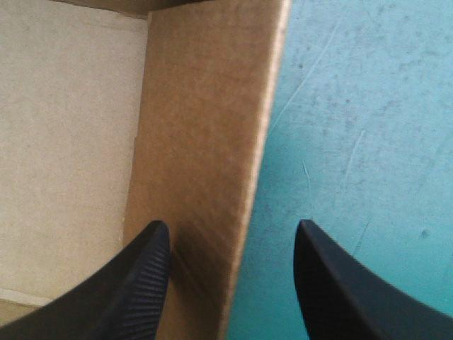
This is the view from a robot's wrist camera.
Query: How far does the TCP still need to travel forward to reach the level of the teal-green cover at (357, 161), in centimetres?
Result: 7.6 centimetres
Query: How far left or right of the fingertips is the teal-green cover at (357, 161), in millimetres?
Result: 71 millimetres right
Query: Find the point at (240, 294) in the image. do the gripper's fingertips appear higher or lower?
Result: higher
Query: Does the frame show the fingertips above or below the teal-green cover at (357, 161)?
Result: below
